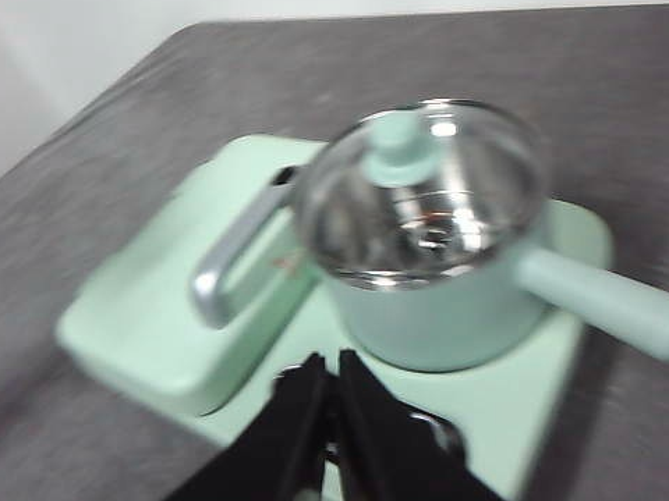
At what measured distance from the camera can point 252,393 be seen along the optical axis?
0.421 meters

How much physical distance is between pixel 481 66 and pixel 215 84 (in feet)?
1.261

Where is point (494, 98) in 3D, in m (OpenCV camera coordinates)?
(0.167, -0.160, 0.656)

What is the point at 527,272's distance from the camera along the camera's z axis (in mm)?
340

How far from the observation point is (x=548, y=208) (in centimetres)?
34.9

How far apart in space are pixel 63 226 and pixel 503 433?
58.5 cm

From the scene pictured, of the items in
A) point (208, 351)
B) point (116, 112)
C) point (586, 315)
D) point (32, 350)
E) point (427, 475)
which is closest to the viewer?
point (427, 475)

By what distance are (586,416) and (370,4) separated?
2.181 ft

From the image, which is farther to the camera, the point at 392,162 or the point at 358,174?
the point at 358,174

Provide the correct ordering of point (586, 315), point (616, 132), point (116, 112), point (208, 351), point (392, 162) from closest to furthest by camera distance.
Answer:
point (586, 315)
point (392, 162)
point (208, 351)
point (616, 132)
point (116, 112)

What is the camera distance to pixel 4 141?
4.920ft

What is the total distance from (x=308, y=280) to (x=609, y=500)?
232 mm

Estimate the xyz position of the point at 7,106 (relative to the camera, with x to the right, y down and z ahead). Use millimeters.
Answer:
(-779, -345, 1486)

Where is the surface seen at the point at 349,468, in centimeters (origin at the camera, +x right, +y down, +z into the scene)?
(0.2, 3.6, 10.7)

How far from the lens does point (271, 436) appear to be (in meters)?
0.089

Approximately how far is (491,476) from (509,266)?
0.111m

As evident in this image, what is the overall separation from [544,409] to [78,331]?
328 mm

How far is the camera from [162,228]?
0.525 meters

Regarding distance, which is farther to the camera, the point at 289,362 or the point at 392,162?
the point at 289,362

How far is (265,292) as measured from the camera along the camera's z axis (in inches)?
17.33

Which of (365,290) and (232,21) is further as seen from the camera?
(232,21)

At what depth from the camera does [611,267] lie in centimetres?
46.6

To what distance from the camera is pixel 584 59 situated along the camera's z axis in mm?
652
